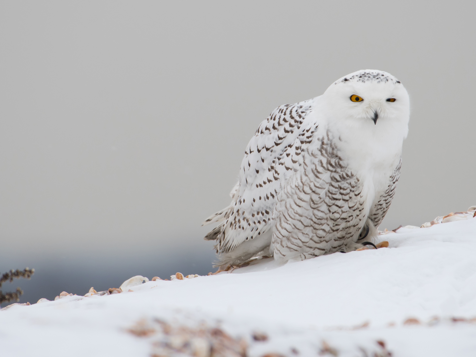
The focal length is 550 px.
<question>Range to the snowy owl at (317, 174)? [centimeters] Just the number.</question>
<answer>102.0</answer>
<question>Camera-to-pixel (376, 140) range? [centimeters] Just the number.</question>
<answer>101.1</answer>
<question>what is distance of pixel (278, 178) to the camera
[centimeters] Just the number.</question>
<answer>109.5</answer>
